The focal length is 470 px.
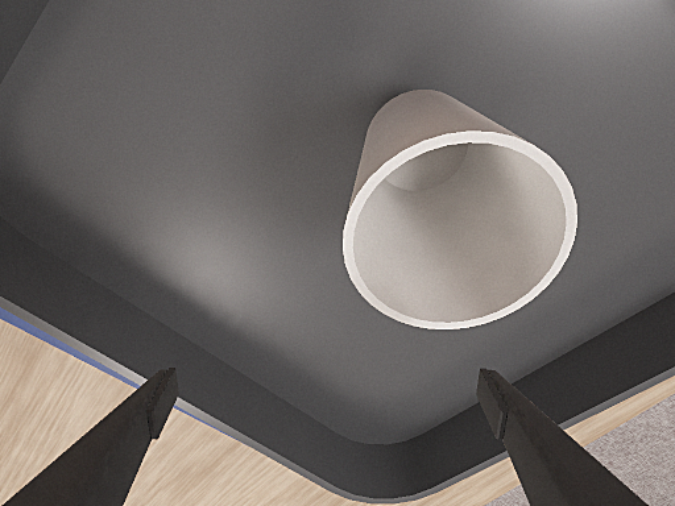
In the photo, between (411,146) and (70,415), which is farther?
(70,415)

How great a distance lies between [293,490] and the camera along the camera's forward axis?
0.36m

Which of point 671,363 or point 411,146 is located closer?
point 411,146

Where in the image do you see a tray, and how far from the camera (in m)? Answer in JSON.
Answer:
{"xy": [244, 194], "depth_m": 0.218}

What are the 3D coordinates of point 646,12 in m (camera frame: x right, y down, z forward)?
(0.116, -0.090, 0.176)

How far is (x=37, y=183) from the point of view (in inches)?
8.50

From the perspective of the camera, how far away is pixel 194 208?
8.76 inches

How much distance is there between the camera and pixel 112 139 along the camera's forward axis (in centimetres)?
20.4

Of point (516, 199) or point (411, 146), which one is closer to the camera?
point (411, 146)

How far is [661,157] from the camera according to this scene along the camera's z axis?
207 millimetres

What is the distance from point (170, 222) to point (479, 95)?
151 mm

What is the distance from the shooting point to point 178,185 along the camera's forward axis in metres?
0.22

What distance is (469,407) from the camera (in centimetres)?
29.9

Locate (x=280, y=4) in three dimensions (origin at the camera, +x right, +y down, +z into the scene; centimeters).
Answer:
(-2.1, -9.3, 17.5)

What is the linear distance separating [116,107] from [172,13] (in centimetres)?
4.6

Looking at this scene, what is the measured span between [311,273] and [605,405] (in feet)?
0.54

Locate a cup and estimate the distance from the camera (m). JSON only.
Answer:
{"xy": [454, 215], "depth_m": 0.192}

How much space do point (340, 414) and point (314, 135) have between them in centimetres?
18.6

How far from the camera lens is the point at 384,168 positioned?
0.405 feet
